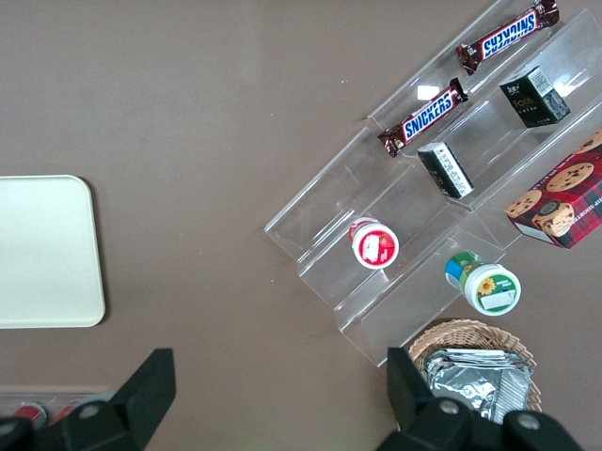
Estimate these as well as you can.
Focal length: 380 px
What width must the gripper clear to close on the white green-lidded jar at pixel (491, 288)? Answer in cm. 5
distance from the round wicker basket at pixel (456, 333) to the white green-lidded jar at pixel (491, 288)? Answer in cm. 28
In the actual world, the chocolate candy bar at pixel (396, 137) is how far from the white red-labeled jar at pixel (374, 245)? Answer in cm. 17
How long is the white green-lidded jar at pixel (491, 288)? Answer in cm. 8
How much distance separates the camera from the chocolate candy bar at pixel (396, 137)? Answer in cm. 50
